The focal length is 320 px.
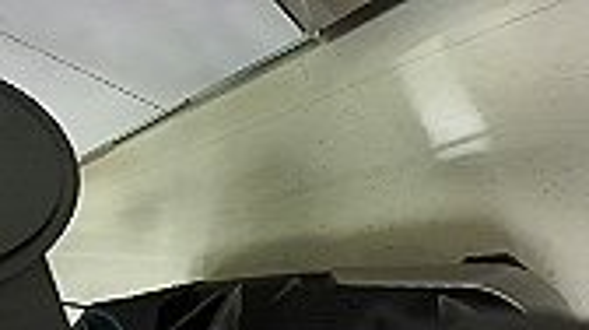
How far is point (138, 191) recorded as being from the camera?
1.069 meters

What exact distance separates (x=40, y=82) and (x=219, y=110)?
438mm

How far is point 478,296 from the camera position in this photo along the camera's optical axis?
0.783 feet

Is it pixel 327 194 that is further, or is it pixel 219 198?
pixel 219 198

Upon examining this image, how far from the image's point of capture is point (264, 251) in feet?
2.335

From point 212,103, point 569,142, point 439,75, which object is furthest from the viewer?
point 212,103

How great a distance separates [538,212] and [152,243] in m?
0.927

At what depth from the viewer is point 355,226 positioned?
616 mm

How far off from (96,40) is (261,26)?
351mm

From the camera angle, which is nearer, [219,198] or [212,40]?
[212,40]

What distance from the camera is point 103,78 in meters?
0.779

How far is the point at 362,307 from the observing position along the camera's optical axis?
282 mm

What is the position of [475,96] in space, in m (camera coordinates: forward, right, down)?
(0.566, 0.324, -0.121)

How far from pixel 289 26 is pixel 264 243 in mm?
476

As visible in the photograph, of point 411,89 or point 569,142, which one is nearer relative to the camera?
point 569,142

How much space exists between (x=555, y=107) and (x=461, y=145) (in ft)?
0.472

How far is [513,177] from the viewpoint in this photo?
0.499 meters

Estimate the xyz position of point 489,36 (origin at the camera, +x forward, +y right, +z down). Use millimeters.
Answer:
(579, 358, -234)

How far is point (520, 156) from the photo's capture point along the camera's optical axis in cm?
50.2

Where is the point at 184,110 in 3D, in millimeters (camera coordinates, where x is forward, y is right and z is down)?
(1044, -363, -177)

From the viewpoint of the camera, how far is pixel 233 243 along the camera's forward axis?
76.5 cm

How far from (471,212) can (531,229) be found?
8.1cm

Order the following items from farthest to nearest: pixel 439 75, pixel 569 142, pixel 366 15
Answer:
1. pixel 366 15
2. pixel 439 75
3. pixel 569 142
